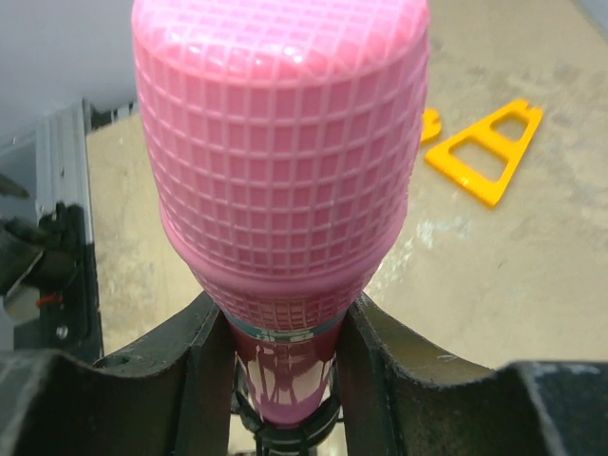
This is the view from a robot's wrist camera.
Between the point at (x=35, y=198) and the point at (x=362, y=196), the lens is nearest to the point at (x=362, y=196).
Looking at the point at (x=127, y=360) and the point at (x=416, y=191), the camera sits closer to the point at (x=127, y=360).
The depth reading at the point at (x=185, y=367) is 0.07 m.
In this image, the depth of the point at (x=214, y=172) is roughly 0.06 m.
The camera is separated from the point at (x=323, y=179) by 0.06 m.
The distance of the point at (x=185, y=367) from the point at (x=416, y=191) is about 0.45 m.
